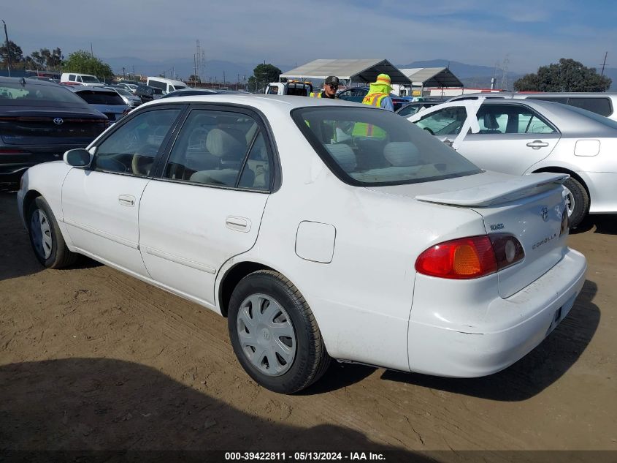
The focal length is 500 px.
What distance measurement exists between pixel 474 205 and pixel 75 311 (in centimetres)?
312

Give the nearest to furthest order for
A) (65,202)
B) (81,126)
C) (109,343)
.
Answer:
(109,343) → (65,202) → (81,126)

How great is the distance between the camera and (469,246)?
223 cm

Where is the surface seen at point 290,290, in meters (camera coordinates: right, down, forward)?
(-0.10, 0.31, 2.63)

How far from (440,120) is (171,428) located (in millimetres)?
5791

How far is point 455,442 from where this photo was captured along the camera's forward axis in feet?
8.25

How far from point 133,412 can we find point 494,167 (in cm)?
506

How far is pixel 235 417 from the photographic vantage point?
2.70 meters

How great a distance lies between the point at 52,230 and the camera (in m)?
4.45

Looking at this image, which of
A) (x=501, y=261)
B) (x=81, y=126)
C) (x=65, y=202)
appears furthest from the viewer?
(x=81, y=126)

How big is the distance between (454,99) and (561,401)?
5630mm

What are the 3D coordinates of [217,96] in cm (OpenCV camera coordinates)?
(-63, -93, 349)

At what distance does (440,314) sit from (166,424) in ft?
5.01

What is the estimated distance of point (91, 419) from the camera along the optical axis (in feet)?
8.72

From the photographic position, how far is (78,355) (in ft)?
10.8

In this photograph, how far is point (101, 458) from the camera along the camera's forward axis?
7.84 ft

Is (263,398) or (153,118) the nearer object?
(263,398)

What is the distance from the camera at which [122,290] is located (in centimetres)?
431

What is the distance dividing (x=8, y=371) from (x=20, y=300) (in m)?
1.16

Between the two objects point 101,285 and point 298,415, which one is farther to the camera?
point 101,285

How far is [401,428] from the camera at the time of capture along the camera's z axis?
2617 mm

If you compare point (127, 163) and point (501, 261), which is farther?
point (127, 163)

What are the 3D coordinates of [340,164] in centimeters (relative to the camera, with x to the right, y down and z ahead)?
(17, -37, 274)
